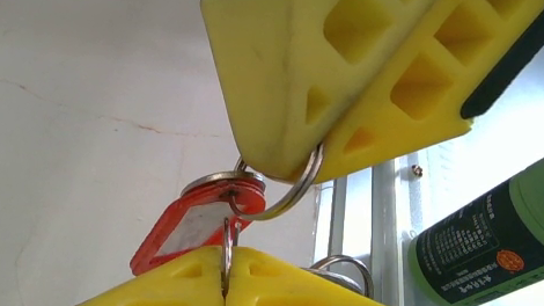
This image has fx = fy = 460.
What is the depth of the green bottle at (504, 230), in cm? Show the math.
Actual span ~ 4.9 cm
Edge pixels: (489, 191), (527, 286)
Span in the image = sqrt((527 - 489)**2 + (286 - 191)**2) = 102 px
Depth = focal length * actual span / span in the image = 460 * 4.9 / 102 = 22.1 cm
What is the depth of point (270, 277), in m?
0.078
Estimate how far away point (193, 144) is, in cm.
28.2
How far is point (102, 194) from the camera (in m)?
0.240
